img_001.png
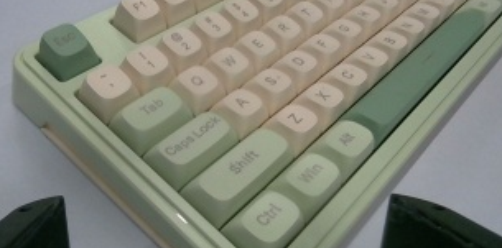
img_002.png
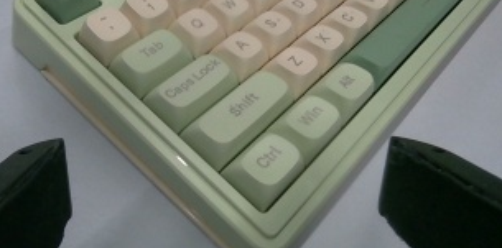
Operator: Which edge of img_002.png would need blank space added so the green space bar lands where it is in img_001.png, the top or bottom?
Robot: Top
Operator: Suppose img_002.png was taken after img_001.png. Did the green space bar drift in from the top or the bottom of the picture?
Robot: The bottom
